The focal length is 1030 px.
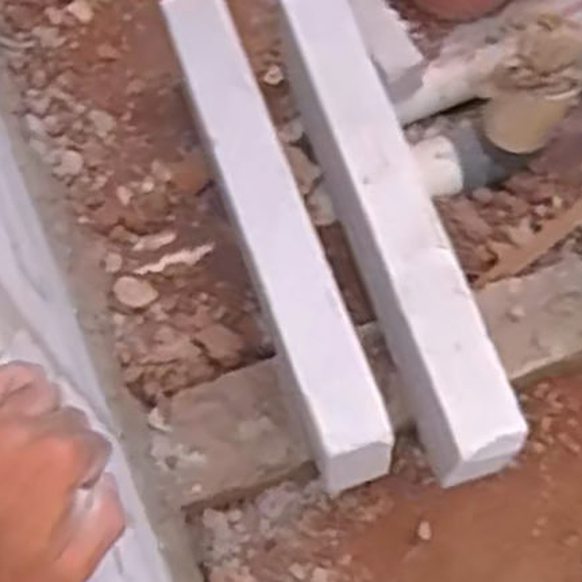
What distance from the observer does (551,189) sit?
1.393m

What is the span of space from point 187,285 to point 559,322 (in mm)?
457

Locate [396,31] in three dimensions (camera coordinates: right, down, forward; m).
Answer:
(0.134, -0.331, 1.312)

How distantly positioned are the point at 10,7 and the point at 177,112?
272mm

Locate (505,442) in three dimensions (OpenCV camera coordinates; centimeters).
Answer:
(21.1, 14.9, 103.7)

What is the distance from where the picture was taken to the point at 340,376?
40.15 inches

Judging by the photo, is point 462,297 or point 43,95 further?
point 43,95

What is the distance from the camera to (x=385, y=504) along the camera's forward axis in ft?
4.376

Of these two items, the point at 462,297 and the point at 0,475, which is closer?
the point at 0,475

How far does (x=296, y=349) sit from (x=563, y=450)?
483 mm

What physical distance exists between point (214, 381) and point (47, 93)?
1.474ft

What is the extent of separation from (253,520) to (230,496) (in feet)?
0.137

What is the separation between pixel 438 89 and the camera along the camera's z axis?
138.2 centimetres

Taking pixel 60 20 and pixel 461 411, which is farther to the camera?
pixel 60 20

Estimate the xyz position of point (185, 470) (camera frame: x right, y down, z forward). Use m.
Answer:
(-0.124, 0.211, 1.207)

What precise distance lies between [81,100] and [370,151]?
44.3 cm

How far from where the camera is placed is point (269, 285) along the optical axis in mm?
1077

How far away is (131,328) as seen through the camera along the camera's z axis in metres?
1.257

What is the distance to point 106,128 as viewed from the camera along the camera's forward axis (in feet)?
4.420

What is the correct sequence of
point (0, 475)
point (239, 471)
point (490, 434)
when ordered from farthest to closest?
point (239, 471) > point (490, 434) > point (0, 475)

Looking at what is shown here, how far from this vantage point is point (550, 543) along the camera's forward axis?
1328mm

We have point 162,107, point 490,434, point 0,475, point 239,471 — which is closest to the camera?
point 0,475

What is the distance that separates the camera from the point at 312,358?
103.0 centimetres
